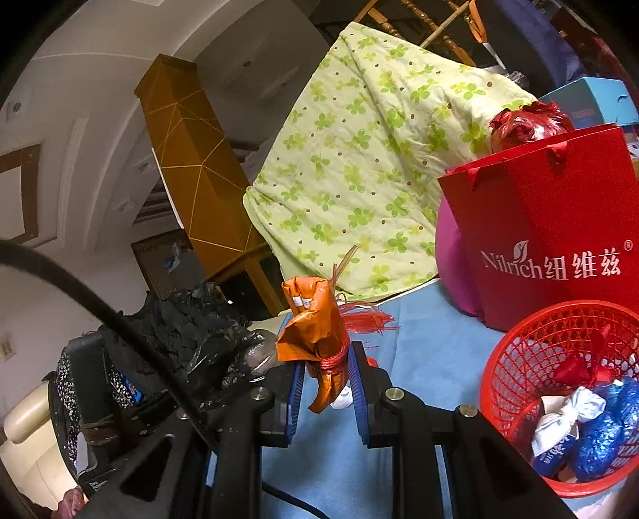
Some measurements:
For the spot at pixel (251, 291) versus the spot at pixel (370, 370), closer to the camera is the spot at pixel (370, 370).
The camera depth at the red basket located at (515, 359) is 20.9 cm.
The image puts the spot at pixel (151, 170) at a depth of 249.1 cm.
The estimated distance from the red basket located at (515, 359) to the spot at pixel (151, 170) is 379.2 cm.
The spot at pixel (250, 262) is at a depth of 127.6 cm.
